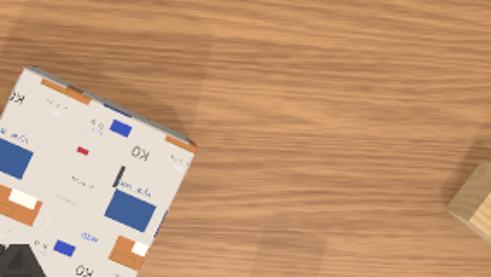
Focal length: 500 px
distance from camera to the spot at (313,7)? Answer: 24.5 centimetres
distance from camera to the box at pixel (73,184)? Answer: 20.6 centimetres
distance from camera to the spot at (202,156)? Answer: 24.4 centimetres
